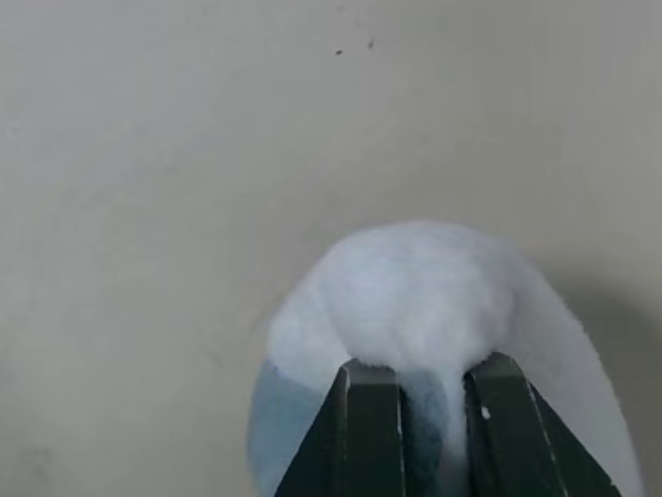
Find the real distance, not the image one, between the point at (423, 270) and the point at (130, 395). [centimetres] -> 9.9 centimetres
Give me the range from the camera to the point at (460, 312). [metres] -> 0.085 metres
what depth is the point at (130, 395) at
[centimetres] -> 16.2 centimetres
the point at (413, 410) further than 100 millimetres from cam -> no
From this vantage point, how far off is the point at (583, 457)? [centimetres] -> 7.0 centimetres
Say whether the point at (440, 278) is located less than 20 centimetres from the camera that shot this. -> yes
